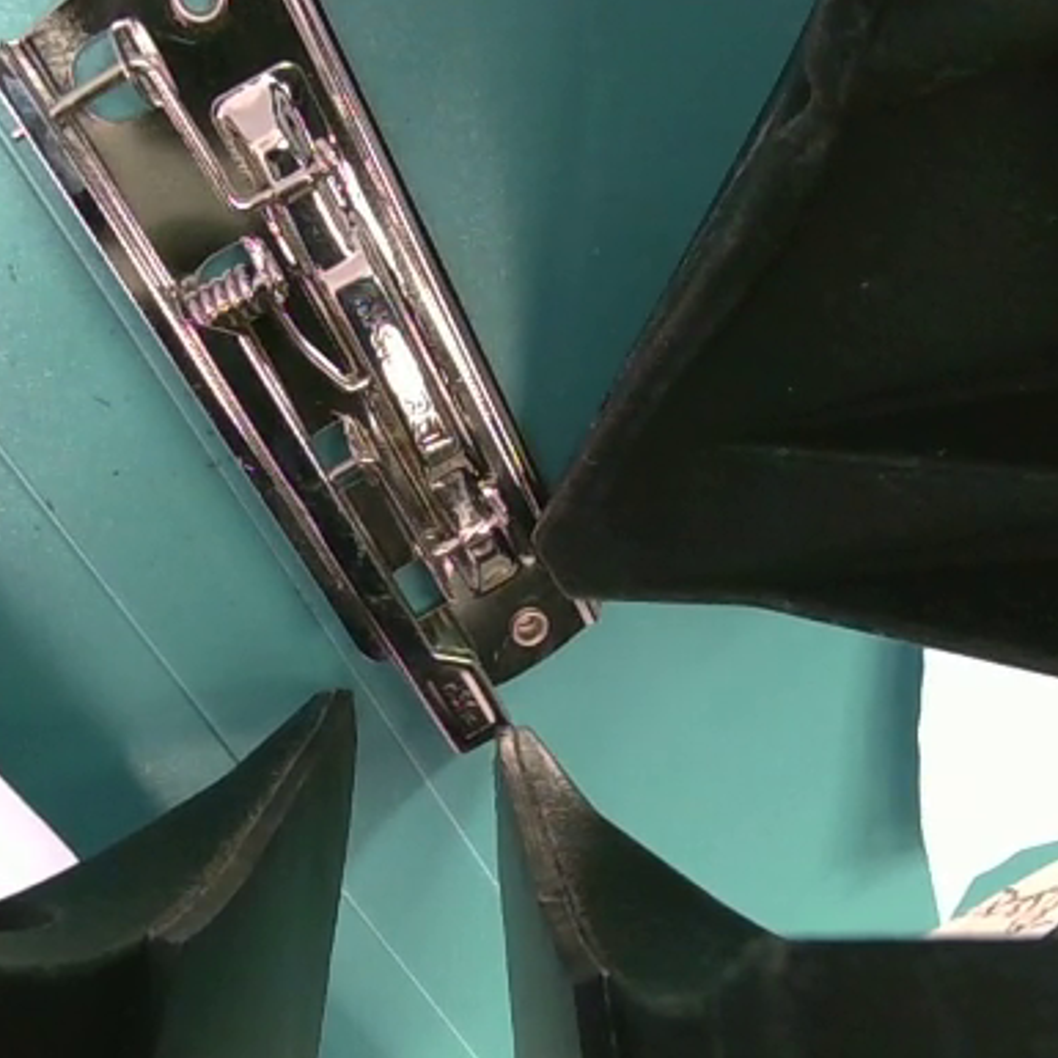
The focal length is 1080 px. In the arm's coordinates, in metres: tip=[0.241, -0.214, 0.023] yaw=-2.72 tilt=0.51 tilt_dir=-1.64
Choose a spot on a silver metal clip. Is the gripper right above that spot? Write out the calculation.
Silver metal clip: pixel (188, 103)
Going straight down, the gripper lands at: (396, 718)
Error right in the image ≈ -0.021 m
Error up in the image ≈ 0.082 m
Image right, in the arm's axes = (cos(yaw), sin(yaw)) = (cos(-2.72), sin(-2.72)) = (-0.912, -0.409)
Image up, in the arm's axes = (-sin(yaw), cos(yaw)) = (0.409, -0.912)
Move = error right · image right + error up · image up = -0.021 · (-0.912, -0.409) + 0.082 · (0.409, -0.912) = (0.053, -0.066) m
Goal = tip + move = (0.241, -0.214) + (0.053, -0.066) = (0.294, -0.280) m
Length of the move = √(0.053² + (-0.066)²) = 0.085 m
Lined up (within 0.02 m)? 0.085 ≥ 0.02, so no
